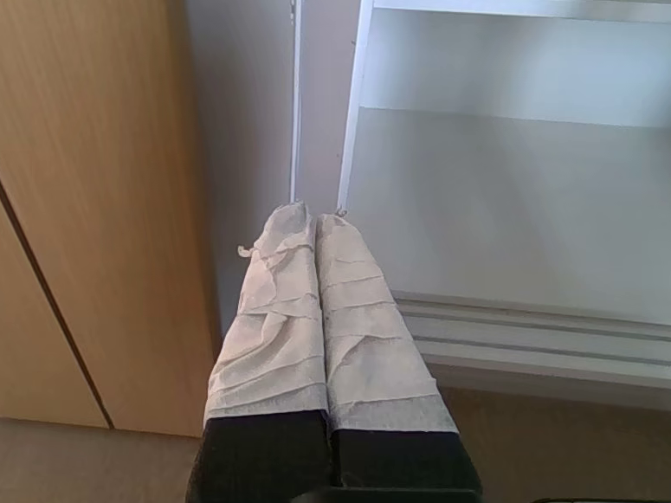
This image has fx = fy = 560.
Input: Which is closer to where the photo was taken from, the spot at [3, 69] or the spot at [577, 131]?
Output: The spot at [3, 69]
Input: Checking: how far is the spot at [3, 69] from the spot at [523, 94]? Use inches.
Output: Approx. 39.6 inches
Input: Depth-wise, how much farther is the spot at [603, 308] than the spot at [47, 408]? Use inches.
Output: Approx. 8.4 inches
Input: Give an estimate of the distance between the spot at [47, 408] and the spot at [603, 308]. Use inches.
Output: Approx. 31.7 inches
